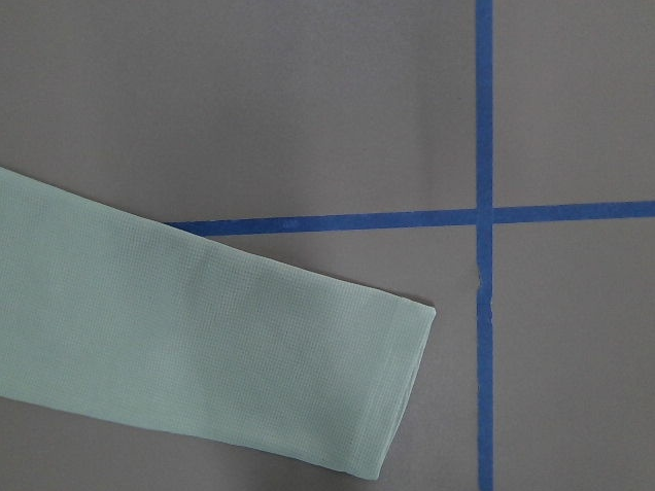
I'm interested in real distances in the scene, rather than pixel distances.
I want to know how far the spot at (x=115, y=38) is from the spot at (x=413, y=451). Around 32.8 centimetres, point to point.
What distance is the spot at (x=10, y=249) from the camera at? It's 31.8 centimetres away.
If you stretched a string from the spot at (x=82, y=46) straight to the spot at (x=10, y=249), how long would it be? 14.2 centimetres or so.
